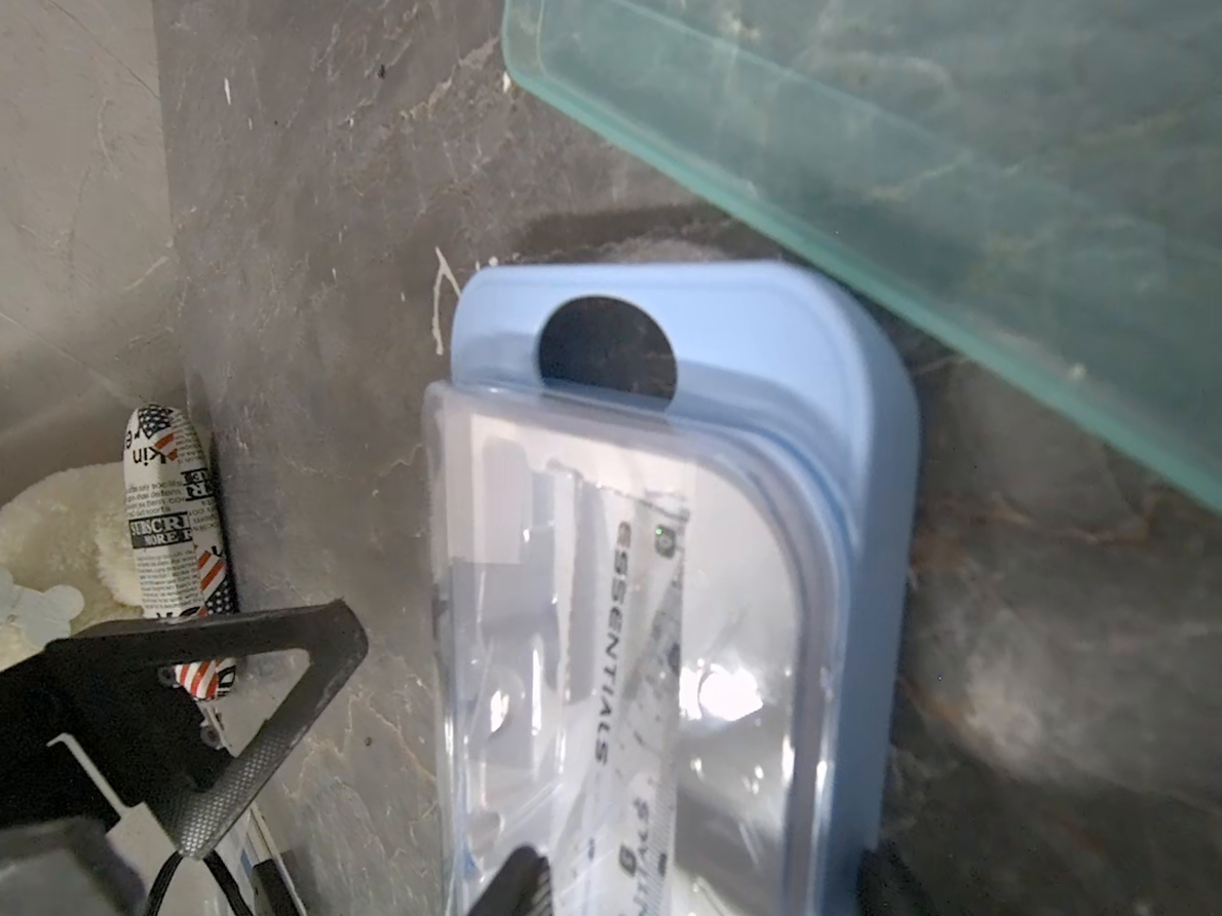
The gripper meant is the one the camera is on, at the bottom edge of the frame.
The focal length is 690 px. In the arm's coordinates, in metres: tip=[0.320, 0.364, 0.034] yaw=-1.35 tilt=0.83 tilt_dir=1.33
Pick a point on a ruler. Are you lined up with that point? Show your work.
Ruler: at (613, 857)
Going straight down, the gripper lands at: (714, 878)
Offset right in the image ~ -0.022 m
Offset up in the image ~ -0.007 m, after correcting for the viewing angle (in raw pixels, the point is above the landing spot)
Image right, in the arm's axes = (cos(yaw), sin(yaw)) = (cos(-1.35), sin(-1.35)) = (0.219, -0.976)
Image up, in the arm's axes = (-sin(yaw), cos(yaw)) = (0.976, 0.219)
Move = offset right * image right + offset up * image up = -0.022 * (0.219, -0.976) + (-0.007) * (0.976, 0.219) = (-0.012, 0.020) m
Goal = tip + move = (0.320, 0.364) + (-0.012, 0.020) = (0.308, 0.384) m
Distance to move = sqrt((-0.012)**2 + 0.020**2) = 0.023 m
Lined up (within 0.02 m)? 0.023 >= 0.02, so no
